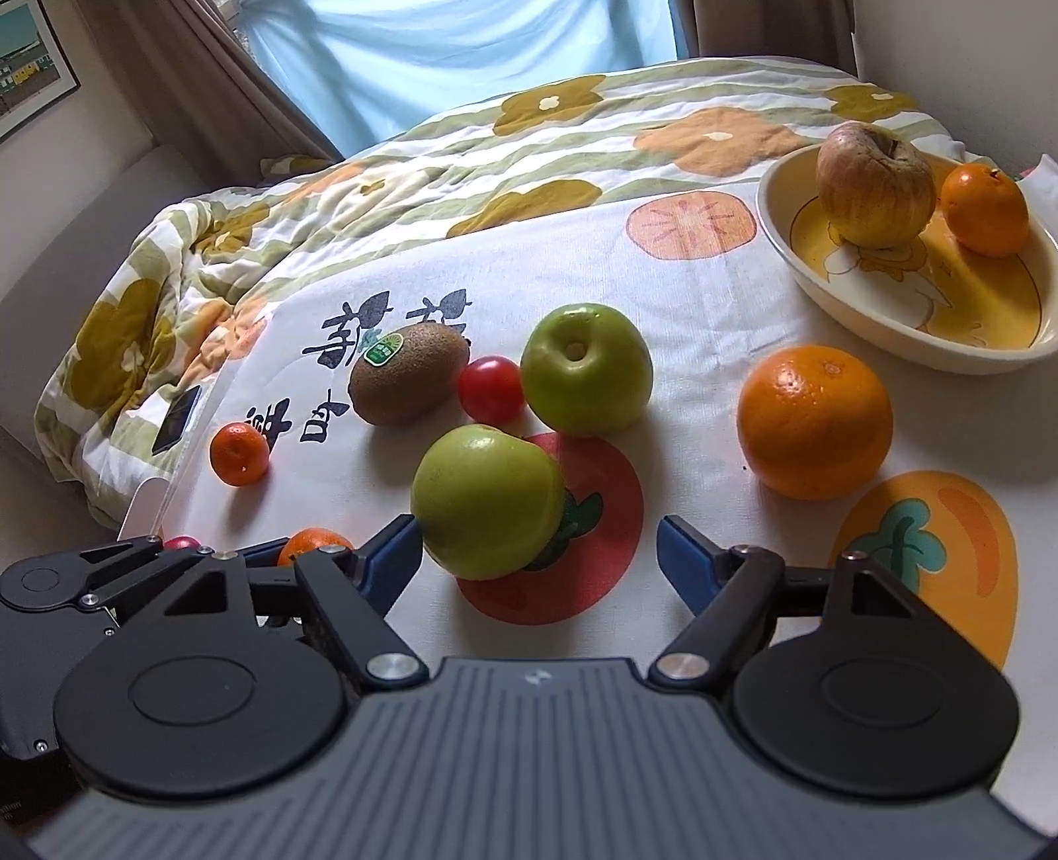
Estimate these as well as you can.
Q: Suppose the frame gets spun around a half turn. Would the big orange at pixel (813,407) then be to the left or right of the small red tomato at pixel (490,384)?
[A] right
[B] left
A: [B] left
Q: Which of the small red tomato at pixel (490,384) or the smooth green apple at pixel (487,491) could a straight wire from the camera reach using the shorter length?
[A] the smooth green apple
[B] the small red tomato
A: [A] the smooth green apple
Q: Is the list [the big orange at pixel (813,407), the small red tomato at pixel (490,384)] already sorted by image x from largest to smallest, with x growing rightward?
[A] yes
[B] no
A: [A] yes
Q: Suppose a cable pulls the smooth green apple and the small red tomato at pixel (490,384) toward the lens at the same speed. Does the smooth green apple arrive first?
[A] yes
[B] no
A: [A] yes
